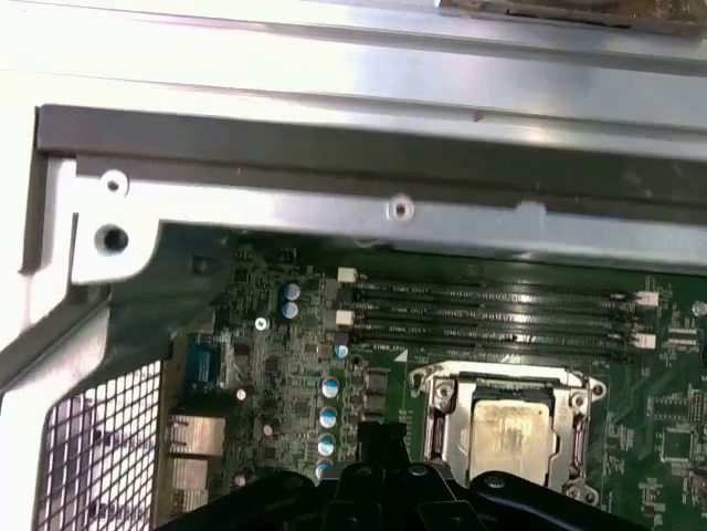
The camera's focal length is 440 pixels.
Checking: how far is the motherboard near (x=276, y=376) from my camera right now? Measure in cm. approx. 22.3 centimetres
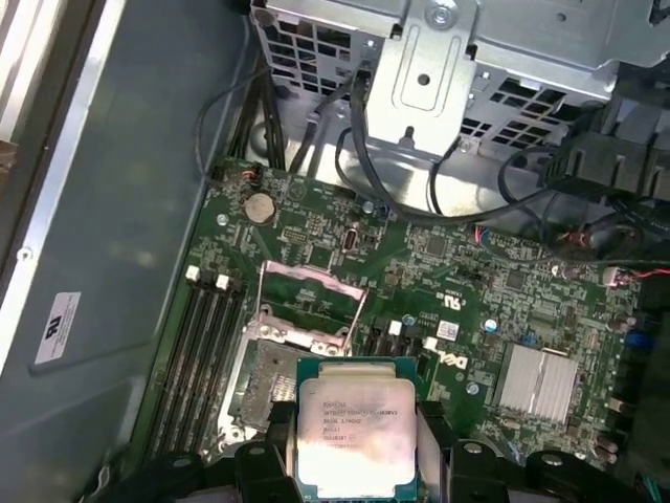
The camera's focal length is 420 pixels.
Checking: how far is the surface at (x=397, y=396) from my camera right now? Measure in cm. approx. 15.3 centimetres
